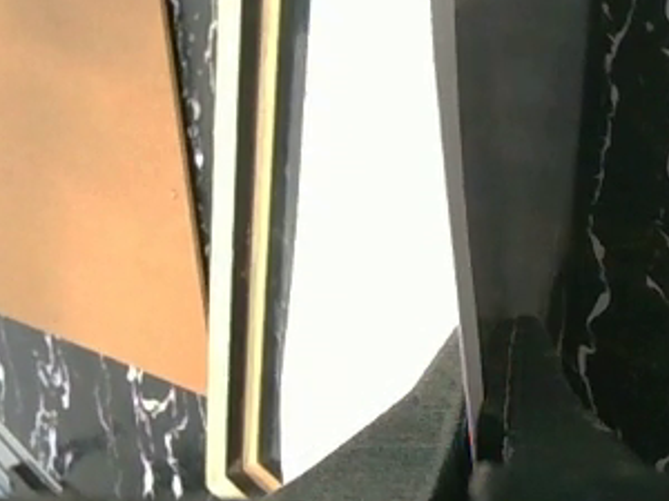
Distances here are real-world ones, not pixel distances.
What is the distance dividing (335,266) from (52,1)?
253mm

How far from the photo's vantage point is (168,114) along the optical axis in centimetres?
45.2

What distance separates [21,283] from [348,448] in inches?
23.48

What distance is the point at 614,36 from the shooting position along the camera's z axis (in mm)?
249

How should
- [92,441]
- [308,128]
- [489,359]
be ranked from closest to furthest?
[489,359] → [308,128] → [92,441]

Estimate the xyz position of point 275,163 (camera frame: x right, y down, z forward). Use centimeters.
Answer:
(-2.1, -3.4, 38.3)

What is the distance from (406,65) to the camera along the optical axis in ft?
1.021

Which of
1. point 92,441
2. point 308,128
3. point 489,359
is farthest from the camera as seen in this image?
point 92,441

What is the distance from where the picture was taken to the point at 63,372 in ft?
2.115

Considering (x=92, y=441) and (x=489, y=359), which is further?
(x=92, y=441)

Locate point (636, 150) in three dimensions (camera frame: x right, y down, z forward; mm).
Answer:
(81, -27, 252)

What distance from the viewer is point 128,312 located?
0.536 m

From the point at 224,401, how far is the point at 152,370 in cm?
10.5

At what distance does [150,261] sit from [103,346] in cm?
9.5

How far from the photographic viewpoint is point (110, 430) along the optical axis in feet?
1.981

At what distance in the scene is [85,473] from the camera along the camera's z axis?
650 millimetres

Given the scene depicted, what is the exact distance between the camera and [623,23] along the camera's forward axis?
0.806ft

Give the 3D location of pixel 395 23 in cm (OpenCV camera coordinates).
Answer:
(2.0, -7.3, 31.1)

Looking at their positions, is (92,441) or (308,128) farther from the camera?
(92,441)

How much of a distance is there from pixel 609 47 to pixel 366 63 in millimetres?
99

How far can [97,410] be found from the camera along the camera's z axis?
0.614 m

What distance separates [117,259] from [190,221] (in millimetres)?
90
